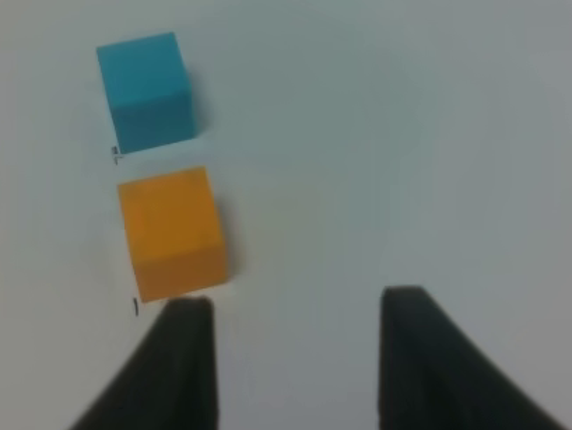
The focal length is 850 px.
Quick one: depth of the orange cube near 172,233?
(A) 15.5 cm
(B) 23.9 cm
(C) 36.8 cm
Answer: (C) 36.8 cm
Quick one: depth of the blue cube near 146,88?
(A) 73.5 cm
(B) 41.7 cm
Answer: (B) 41.7 cm
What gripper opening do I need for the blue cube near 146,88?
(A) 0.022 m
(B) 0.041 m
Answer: (B) 0.041 m
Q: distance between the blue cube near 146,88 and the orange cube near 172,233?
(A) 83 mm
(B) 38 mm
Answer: (A) 83 mm
